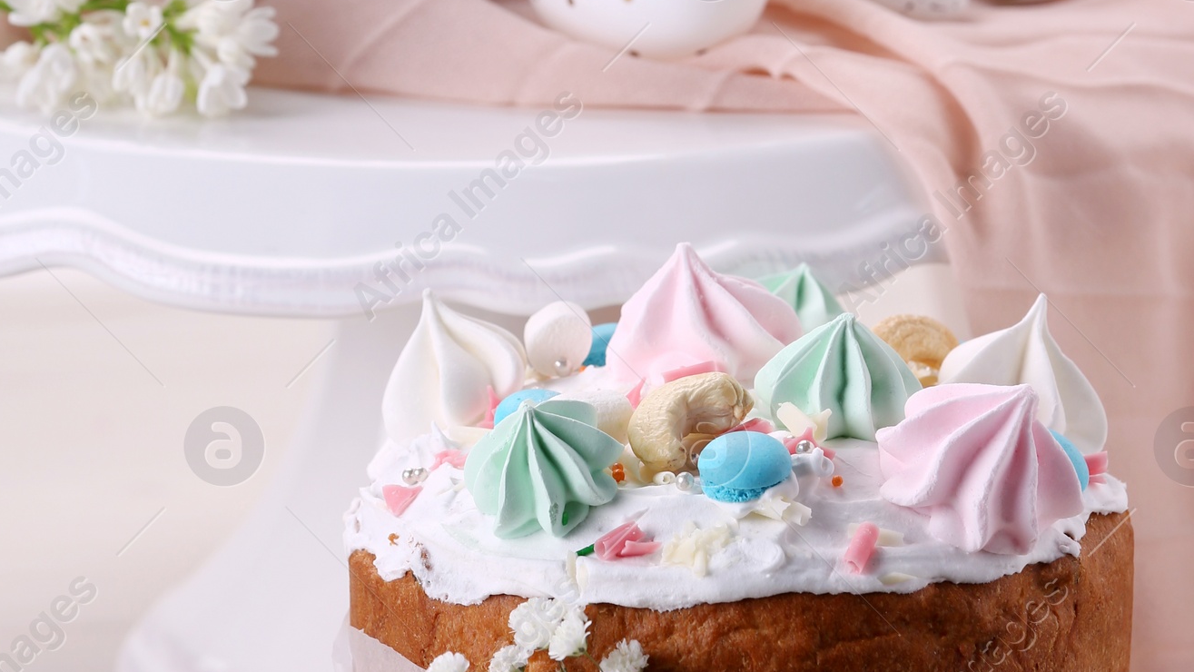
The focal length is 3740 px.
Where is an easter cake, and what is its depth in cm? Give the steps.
Pixel: (753, 515)
Opposite edges: (373, 469), (1131, 560)
Size in pixels = sqrt((1131 - 373)**2 + (560 - 469)**2) = 763 px
Actual size ~ 12.1 cm
Distance from the camera = focal length * actual size / size in pixels = 3740 * 12.1 / 763 = 59.3 cm
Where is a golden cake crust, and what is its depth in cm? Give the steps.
Pixel: (823, 652)
Opposite edges: (359, 626), (1123, 652)
Size in pixels = sqrt((1123 - 359)**2 + (652 - 626)**2) = 764 px
Actual size ~ 11.9 cm
Distance from the camera = focal length * actual size / size in pixels = 3740 * 11.9 / 764 = 58.3 cm
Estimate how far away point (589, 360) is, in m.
0.65
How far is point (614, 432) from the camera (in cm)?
61.2
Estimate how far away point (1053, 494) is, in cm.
59.3
